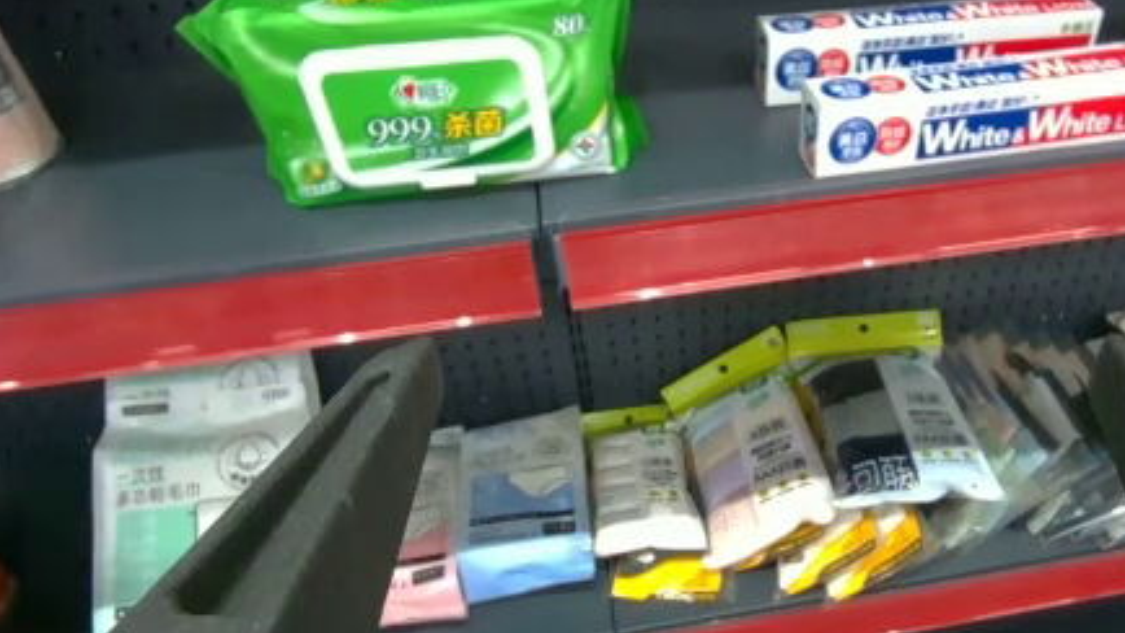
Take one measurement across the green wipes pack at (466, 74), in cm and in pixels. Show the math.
Actual span ~ 18.1 cm
Endpoints: (245, 94), (617, 61)
Span in the image = sqrt((617 - 245)**2 + (94 - 61)**2) = 373 px
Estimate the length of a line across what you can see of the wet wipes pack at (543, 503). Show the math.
Actual span ~ 10.6 cm
Endpoints: (467, 511), (586, 499)
Span in the image = sqrt((586 - 467)**2 + (511 - 499)**2) = 120 px
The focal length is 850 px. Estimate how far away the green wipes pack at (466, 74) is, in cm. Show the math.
Depth = focal length * actual span / span in the image = 850 * 18.1 / 373 = 41.2 cm
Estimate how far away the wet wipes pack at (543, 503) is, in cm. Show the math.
Depth = focal length * actual span / span in the image = 850 * 10.6 / 120 = 75.1 cm
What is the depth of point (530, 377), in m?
0.853
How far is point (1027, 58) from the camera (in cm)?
45.6
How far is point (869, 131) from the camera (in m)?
0.438
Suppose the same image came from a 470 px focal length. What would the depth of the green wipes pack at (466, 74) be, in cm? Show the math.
Depth = focal length * actual span / span in the image = 470 * 18.1 / 373 = 22.8 cm
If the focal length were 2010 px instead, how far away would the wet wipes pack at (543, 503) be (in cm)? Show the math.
Depth = focal length * actual span / span in the image = 2010 * 10.6 / 120 = 177.6 cm
